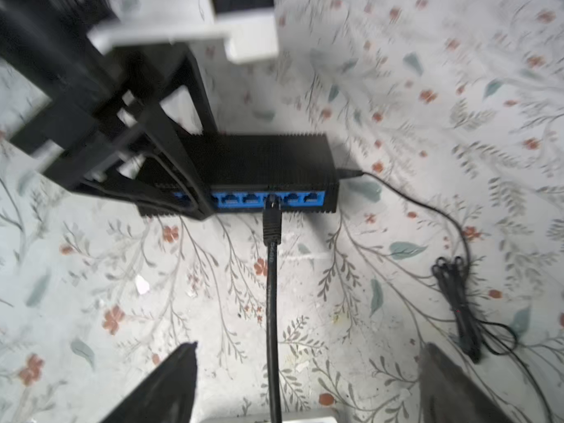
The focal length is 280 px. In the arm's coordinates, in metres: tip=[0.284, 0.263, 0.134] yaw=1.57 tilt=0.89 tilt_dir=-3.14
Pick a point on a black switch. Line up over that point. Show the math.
Black switch: at (265, 159)
Where the gripper would land: (307, 345)
Offset right in the image ≈ -0.030 m
Offset up in the image ≈ 0.119 m
Image right, in the arm's axes = (cos(yaw), sin(yaw)) = (cos(1.57), sin(1.57)) = (0.001, 1.000)
Image up, in the arm's axes = (-sin(yaw), cos(yaw)) = (-1.000, 0.001)
Move = offset right · image right + offset up · image up = -0.030 · (0.001, 1.000) + 0.119 · (-1.000, 0.001) = (-0.119, -0.030) m
Goal = tip + move = (0.284, 0.263) + (-0.119, -0.030) = (0.165, 0.233) m
Distance to move = √((-0.119)² + (-0.030)²) = 0.123 m
Already lined up (within 0.02 m)? 0.123 ≥ 0.02, so no
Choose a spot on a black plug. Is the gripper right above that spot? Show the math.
Black plug: at (272, 207)
Where the gripper would land: (307, 345)
Offset right in the image ≈ -0.023 m
Offset up in the image ≈ 0.081 m
Image right, in the arm's axes = (cos(yaw), sin(yaw)) = (cos(1.57), sin(1.57)) = (0.001, 1.000)
Image up, in the arm's axes = (-sin(yaw), cos(yaw)) = (-1.000, 0.001)
Move = offset right · image right + offset up · image up = -0.023 · (0.001, 1.000) + 0.081 · (-1.000, 0.001) = (-0.081, -0.023) m
Goal = tip + move = (0.284, 0.263) + (-0.081, -0.023) = (0.203, 0.240) m
Distance to move = √((-0.081)² + (-0.023)²) = 0.084 m
Lined up (within 0.02 m)? 0.084 ≥ 0.02, so no
